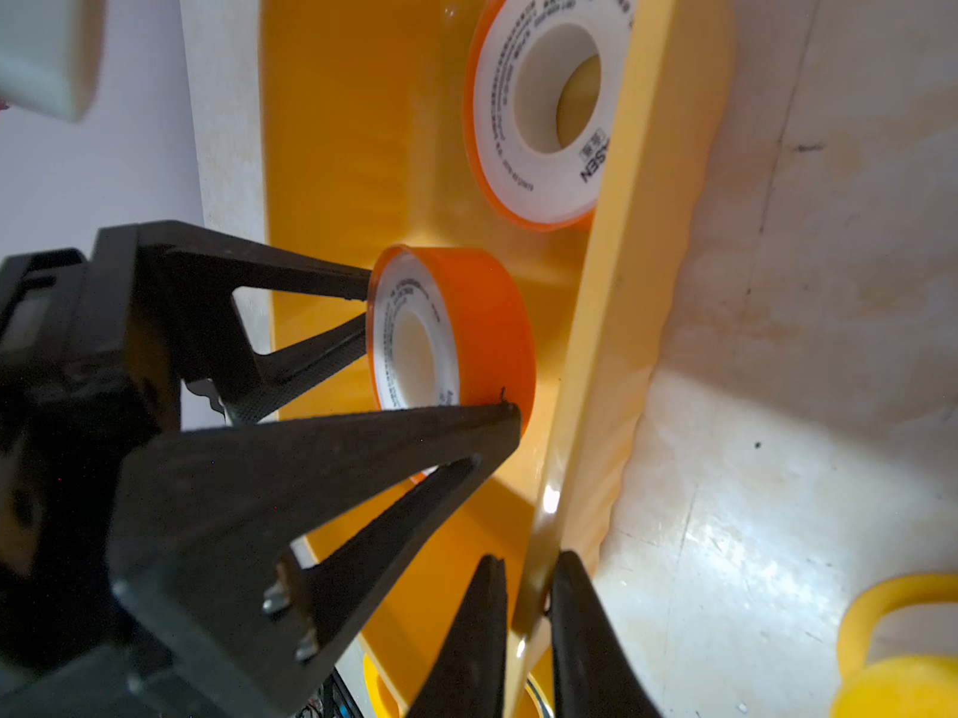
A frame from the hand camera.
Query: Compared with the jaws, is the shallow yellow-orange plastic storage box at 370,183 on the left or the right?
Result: left
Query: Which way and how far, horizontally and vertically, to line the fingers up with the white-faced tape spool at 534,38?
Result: right by 0.1 cm / up by 11.2 cm
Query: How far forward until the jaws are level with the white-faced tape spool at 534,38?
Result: about 8.9 cm
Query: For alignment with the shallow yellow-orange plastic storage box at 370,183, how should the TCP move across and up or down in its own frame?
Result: left by 7.7 cm / up by 6.7 cm
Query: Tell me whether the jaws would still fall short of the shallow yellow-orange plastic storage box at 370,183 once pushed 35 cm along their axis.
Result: no
